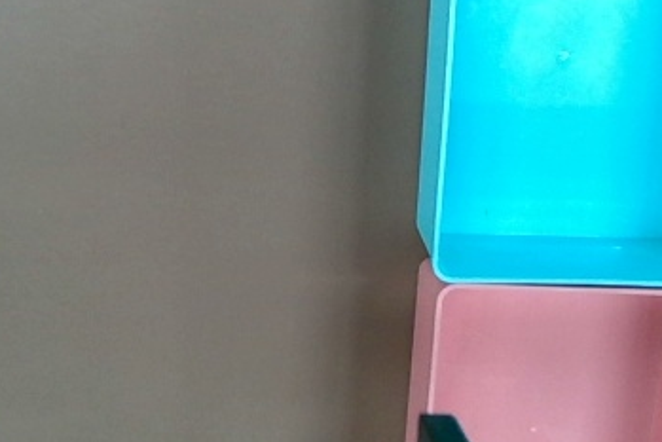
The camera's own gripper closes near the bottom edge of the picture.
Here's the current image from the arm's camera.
Which way is the blue bin at (x=442, y=84) from the gripper, left or right? Right
Given the gripper's current pointing direction, how far ahead of the fingertips is the blue bin at (x=442, y=84)? Approx. 36.0 centimetres
